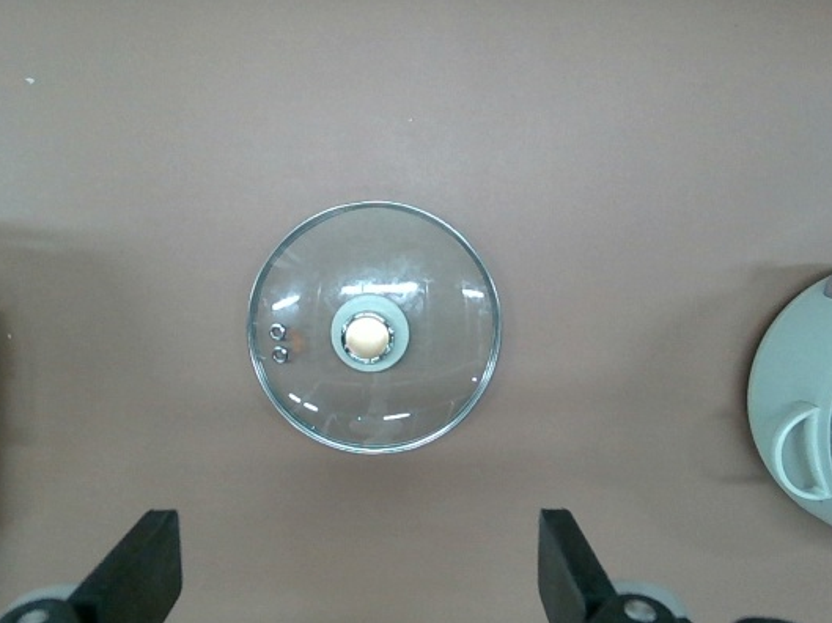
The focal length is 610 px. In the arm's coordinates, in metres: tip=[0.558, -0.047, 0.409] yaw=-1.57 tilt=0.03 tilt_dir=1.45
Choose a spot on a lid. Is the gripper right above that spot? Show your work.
Lid: at (375, 305)
Spot straight below the gripper: (402, 325)
Offset right in the image ≈ -0.024 m
Offset up in the image ≈ 0.018 m
Image right, in the arm's axes = (cos(yaw), sin(yaw)) = (cos(-1.57), sin(-1.57)) = (0.001, -1.000)
Image up, in the arm's axes = (-sin(yaw), cos(yaw)) = (1.000, 0.001)
Move = offset right · image right + offset up · image up = -0.024 · (0.001, -1.000) + 0.018 · (1.000, 0.001) = (0.018, 0.024) m
Target = tip + move = (0.558, -0.047) + (0.018, 0.024) = (0.576, -0.023) m
Distance to move = √(0.018² + 0.024²) = 0.030 m
Lined up (within 0.02 m)? 0.030 ≥ 0.02, so no
